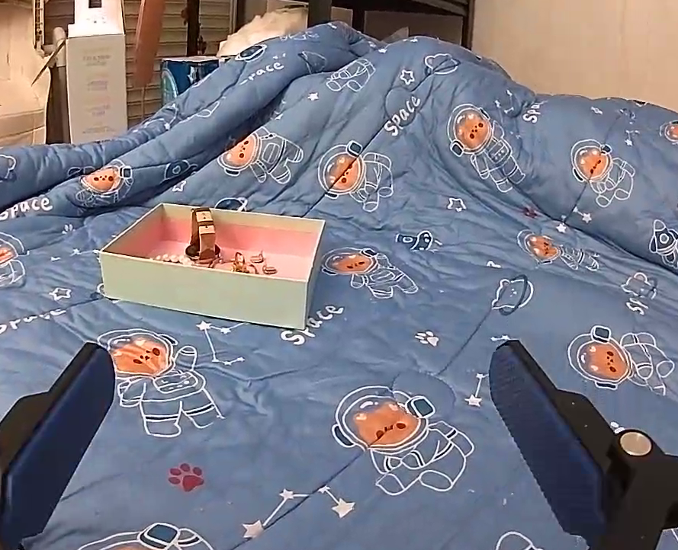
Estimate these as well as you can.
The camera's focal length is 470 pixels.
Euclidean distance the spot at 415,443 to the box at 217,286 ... 21.1 centimetres
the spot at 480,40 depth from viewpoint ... 141.3 centimetres
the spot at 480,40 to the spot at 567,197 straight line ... 108.0 centimetres
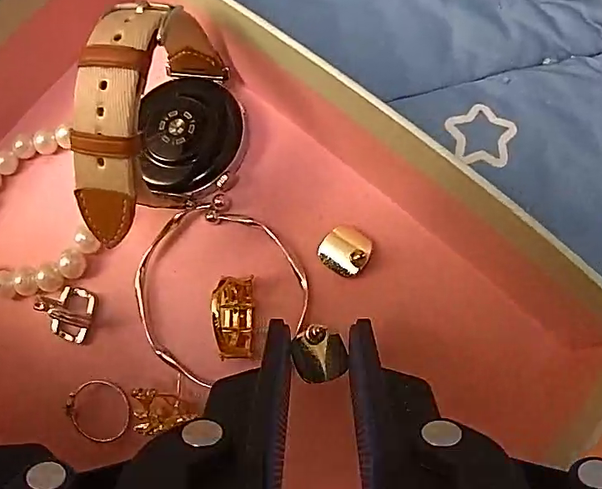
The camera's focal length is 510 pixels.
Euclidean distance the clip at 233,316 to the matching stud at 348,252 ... 3.7 centimetres
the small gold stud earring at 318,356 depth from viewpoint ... 12.0 centimetres
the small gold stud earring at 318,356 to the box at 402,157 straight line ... 5.1 centimetres
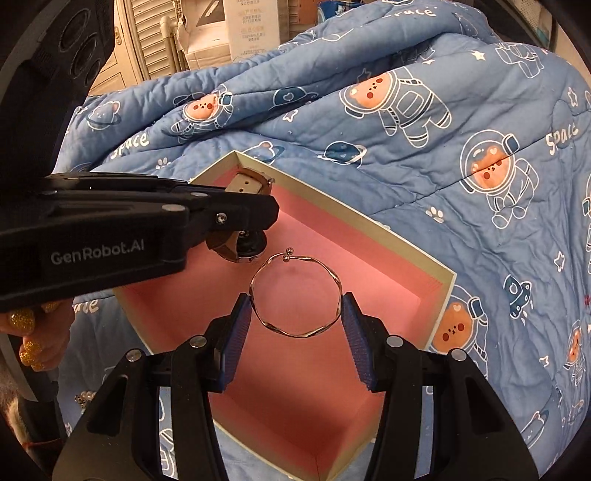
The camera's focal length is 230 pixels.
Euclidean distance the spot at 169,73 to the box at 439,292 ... 145.1 centimetres
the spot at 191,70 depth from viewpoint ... 23.7 centimetres
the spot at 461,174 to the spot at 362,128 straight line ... 11.3 centimetres
